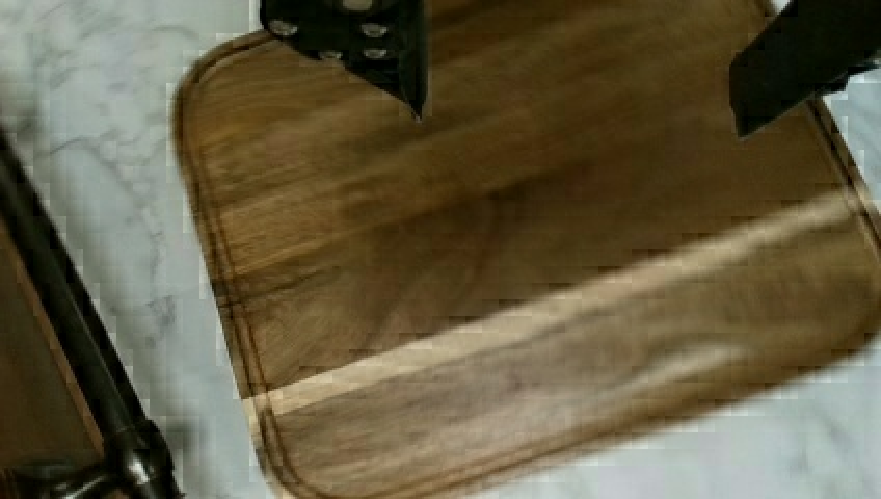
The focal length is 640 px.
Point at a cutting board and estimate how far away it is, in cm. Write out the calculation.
Position in the image: (522, 275)
Edges: (218, 301), (837, 137)
Size in the image = sqrt((837 - 218)^2 + (301 - 137)^2) = 640 px
Actual size ≈ 39.3 cm
Distance = focal length * actual size / size in the image = 640 * 39.3 / 640 = 39.3 cm
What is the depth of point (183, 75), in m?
0.431
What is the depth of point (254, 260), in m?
0.395
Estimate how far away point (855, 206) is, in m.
0.388
